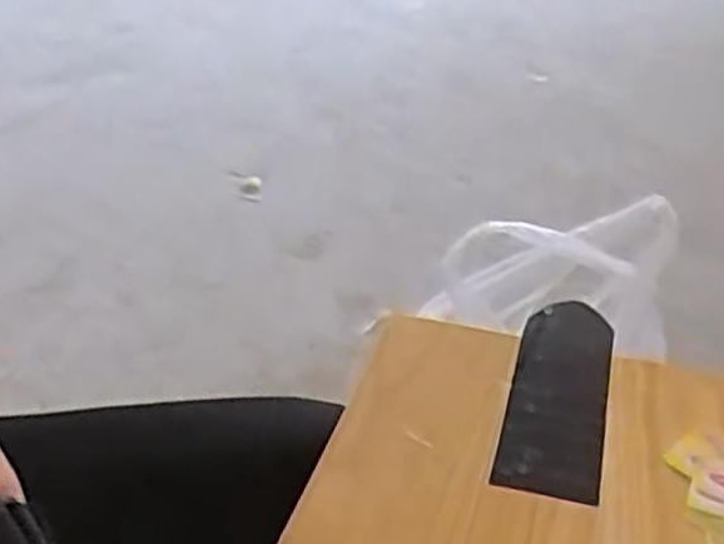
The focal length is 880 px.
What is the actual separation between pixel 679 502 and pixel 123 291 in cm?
111.8

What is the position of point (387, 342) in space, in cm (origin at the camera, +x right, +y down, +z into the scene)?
(1.7, 4.7, 57.9)

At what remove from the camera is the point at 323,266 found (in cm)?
146.3

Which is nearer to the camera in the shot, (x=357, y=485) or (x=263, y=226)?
(x=357, y=485)

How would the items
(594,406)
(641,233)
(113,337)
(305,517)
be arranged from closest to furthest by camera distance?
(305,517)
(594,406)
(641,233)
(113,337)

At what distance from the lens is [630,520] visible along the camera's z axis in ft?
1.541

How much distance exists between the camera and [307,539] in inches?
18.66

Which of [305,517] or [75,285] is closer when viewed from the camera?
[305,517]

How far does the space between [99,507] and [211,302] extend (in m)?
0.933

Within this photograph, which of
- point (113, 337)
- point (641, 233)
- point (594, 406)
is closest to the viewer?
point (594, 406)

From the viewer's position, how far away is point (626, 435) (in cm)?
52.4

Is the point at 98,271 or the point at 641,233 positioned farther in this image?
the point at 98,271

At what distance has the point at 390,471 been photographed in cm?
51.5

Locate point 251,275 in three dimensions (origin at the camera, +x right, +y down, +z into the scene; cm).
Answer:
(-18.7, 0.5, 148.8)

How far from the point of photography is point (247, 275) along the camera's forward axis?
1.489 metres

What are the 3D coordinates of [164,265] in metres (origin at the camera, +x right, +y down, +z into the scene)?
(-0.346, -0.012, 1.552)

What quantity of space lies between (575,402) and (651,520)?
0.095 meters

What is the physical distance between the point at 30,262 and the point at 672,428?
1.218 metres

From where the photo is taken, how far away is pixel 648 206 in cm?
86.0

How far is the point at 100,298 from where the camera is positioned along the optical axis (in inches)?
56.07

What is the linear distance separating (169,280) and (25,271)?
0.234 meters

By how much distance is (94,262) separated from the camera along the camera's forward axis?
4.921 feet

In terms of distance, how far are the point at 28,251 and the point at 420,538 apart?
1228mm
